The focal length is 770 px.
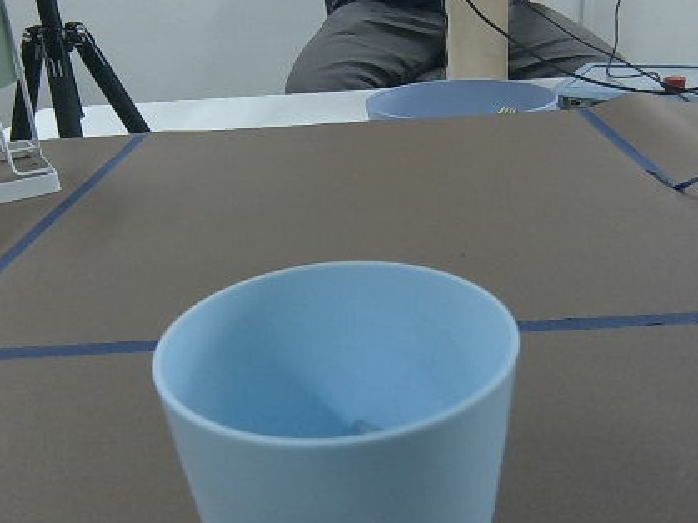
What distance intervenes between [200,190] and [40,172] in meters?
0.129

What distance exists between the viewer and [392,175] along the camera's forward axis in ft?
1.806

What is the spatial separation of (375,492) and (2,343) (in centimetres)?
27.5

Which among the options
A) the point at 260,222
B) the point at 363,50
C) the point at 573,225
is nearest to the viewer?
the point at 573,225

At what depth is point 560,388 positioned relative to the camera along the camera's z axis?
29.1 centimetres

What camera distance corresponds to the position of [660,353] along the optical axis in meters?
0.309

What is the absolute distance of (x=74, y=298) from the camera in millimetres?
396

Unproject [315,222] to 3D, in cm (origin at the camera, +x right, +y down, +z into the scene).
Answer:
(-2.0, -2.4, 47.6)

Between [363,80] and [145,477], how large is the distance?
123.8 cm

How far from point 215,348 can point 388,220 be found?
29.2 centimetres

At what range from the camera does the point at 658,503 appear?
0.758 feet

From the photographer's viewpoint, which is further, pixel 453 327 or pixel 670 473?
pixel 670 473

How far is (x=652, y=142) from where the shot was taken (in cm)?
58.1

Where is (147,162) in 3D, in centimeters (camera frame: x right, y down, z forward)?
(-16.1, -7.9, 62.6)

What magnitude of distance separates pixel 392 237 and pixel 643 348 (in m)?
0.170

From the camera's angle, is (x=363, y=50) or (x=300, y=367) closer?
(x=300, y=367)

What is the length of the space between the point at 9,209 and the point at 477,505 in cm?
46.8

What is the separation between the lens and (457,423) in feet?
0.447

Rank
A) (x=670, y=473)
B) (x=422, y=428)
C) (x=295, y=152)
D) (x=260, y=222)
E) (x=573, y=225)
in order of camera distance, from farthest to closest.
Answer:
(x=295, y=152), (x=260, y=222), (x=573, y=225), (x=670, y=473), (x=422, y=428)

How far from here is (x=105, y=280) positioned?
1.362 ft

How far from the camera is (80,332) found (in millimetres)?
363

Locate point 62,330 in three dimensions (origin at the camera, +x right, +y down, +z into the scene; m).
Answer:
(-0.133, 0.032, 0.366)

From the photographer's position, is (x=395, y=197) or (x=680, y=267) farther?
(x=395, y=197)
